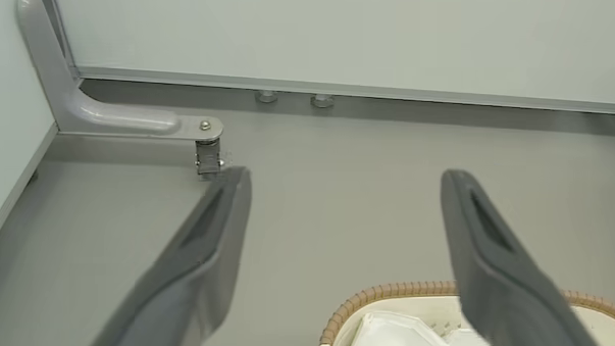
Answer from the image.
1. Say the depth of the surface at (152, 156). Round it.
74 cm
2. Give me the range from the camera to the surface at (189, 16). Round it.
69 cm
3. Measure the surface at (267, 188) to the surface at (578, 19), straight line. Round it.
50 cm
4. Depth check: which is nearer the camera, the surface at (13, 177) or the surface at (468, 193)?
the surface at (468, 193)
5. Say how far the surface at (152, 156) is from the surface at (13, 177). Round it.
20 cm
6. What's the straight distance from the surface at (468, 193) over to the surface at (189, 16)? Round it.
66 cm
